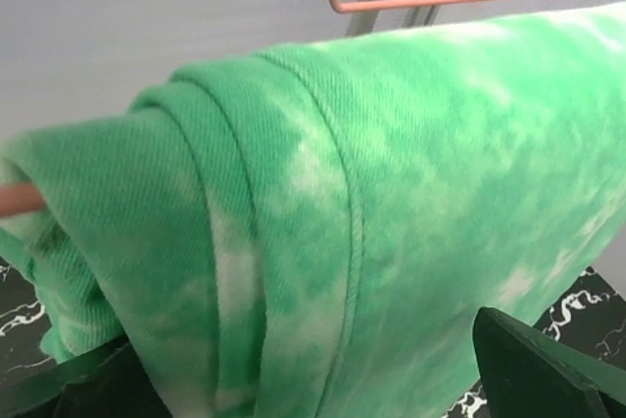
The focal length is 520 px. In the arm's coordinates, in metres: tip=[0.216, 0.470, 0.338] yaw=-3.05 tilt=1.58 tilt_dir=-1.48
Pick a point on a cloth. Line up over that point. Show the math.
Cloth: pixel (297, 221)
Where the gripper would land: (329, 321)
Offset right in the image ≈ -0.020 m
Offset up in the image ≈ -0.021 m, ignoring height (the point only appears above the landing spot because of the viewpoint)
Image right, in the arm's axes = (cos(yaw), sin(yaw)) = (cos(-3.05), sin(-3.05)) = (-0.996, -0.091)
Image up, in the arm's axes = (-sin(yaw), cos(yaw)) = (0.091, -0.996)
Move = offset right × image right + offset up × image up = -0.020 × (-0.996, -0.091) + (-0.021) × (0.091, -0.996) = (0.018, 0.023) m
Goal = tip + move = (0.216, 0.470) + (0.018, 0.023) = (0.234, 0.493) m
Length of the move = √(0.018² + 0.023²) = 0.029 m
Already lined up (within 0.02 m)? 0.029 ≥ 0.02, so no
